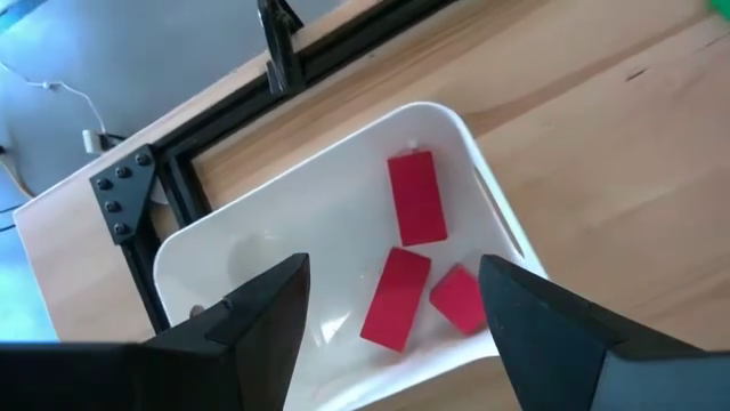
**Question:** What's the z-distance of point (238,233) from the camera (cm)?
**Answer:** The depth is 26.5cm.

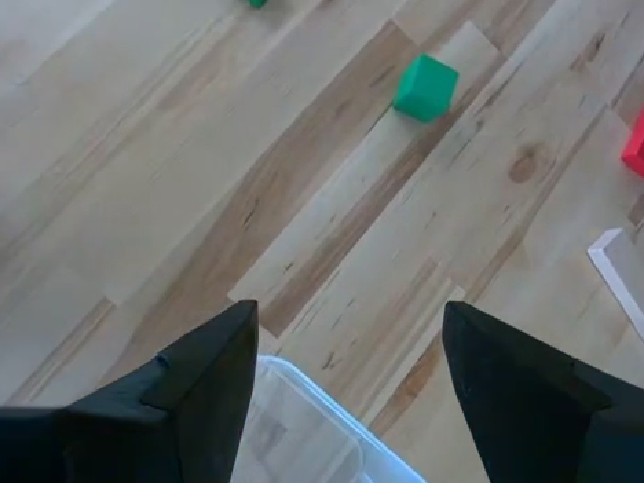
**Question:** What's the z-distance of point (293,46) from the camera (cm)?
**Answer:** The depth is 31.2cm.

